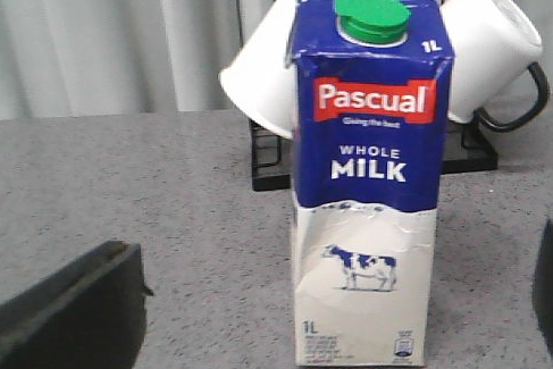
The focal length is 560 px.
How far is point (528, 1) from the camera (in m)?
0.65
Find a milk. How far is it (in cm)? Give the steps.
Position in the image: (373, 98)
Opposite edges: (293, 179), (438, 178)
Span in pixels = sqrt((438 - 293)^2 + (179 - 178)^2) = 145 px
Physical span ≈ 6.9 cm
Distance from the camera = focal length * physical span / span in pixels = 560 * 6.9 / 145 = 26.6 cm
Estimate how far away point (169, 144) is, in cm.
56.7
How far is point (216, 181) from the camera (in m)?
0.50
